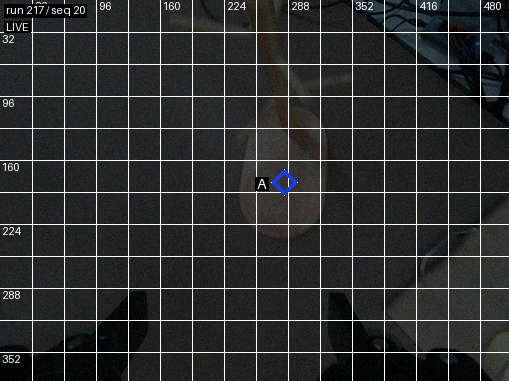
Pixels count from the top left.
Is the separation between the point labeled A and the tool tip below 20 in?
Yes

